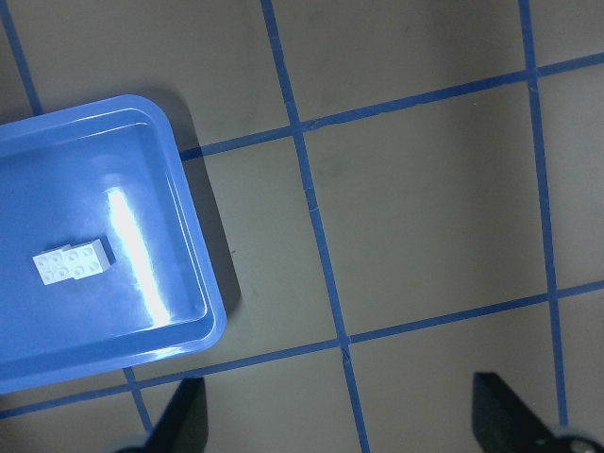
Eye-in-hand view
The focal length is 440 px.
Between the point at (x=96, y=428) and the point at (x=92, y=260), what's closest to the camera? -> point at (x=92, y=260)
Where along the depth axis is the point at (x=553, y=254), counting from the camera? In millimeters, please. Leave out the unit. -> 478
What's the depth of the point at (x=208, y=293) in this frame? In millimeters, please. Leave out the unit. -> 447
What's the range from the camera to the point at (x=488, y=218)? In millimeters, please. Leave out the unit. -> 466
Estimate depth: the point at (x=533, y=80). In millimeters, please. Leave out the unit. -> 433
